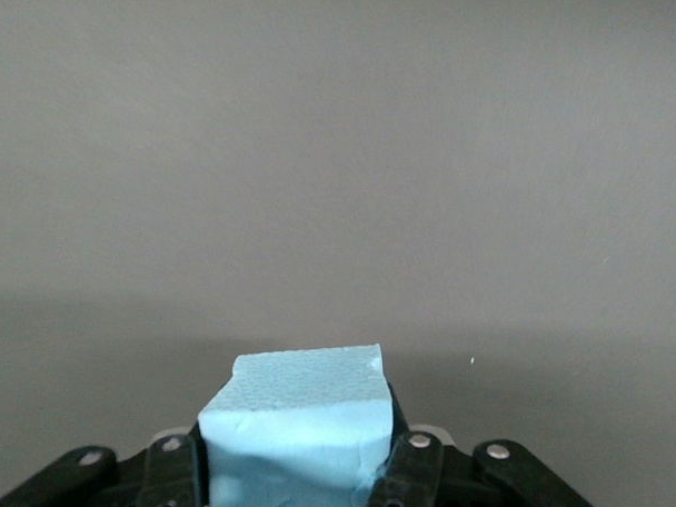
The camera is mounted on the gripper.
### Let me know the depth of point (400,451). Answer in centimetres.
11.1

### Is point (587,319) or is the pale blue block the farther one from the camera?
point (587,319)

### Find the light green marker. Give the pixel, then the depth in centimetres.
no light green marker in this image

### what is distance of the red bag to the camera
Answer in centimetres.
red bag not found

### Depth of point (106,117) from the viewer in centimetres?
28.3

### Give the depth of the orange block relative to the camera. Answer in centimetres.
not in the image

